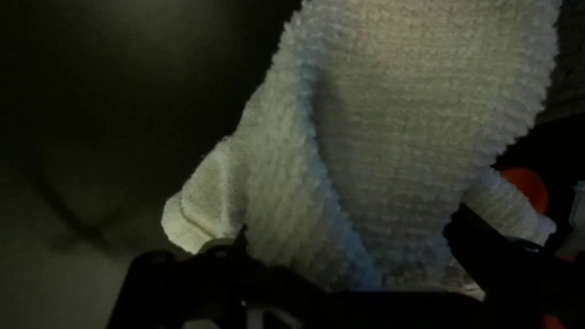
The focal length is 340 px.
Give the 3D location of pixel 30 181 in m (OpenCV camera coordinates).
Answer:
(-0.124, 0.007, 0.158)

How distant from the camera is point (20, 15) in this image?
14.7 centimetres

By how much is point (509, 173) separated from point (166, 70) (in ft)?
0.584

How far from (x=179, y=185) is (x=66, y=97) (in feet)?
0.209

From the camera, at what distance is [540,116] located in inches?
6.73

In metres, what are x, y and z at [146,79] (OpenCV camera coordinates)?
(-0.068, -0.040, 0.154)

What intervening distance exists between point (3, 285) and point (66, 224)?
45 millimetres

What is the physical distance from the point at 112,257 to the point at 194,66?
10.2 cm

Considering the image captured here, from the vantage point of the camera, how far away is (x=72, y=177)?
6.26 inches

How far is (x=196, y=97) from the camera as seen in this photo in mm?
157

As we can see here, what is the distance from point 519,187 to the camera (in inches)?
6.89

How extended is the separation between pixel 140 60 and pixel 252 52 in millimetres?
51

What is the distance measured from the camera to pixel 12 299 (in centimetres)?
16.7

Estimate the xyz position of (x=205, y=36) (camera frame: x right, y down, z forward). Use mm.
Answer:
(-40, -59, 153)

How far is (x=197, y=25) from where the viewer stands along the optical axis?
0.152m

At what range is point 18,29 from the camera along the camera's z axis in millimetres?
147

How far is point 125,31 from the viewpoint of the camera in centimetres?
15.0

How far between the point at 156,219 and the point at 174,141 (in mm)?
40
